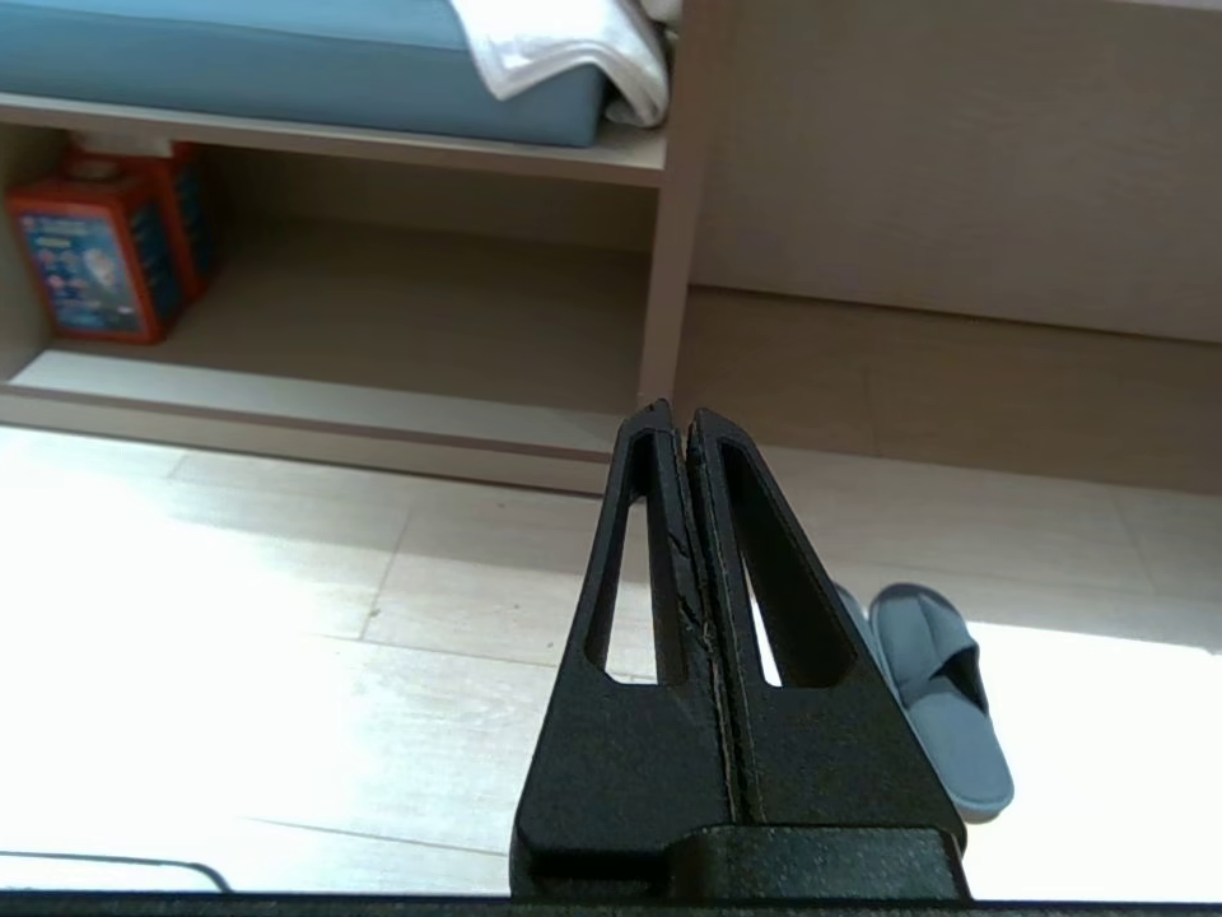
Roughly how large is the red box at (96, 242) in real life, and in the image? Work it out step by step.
Physical size ≈ 20.5 cm
Edges: (75, 177), (128, 340)
Size in pixels = √((128 − 75)² + (340 − 177)²) = 171 px
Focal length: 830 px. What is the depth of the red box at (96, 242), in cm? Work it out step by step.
Depth = focal length × physical size / size in pixels = 830 × 20.5 / 171 = 99.5 cm
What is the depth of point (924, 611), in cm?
89.8
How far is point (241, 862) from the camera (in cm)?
69.2
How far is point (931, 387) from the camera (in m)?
1.247
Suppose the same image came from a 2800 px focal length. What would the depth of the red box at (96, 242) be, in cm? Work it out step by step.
Depth = focal length × physical size / size in pixels = 2800 × 20.5 / 171 = 335.7 cm
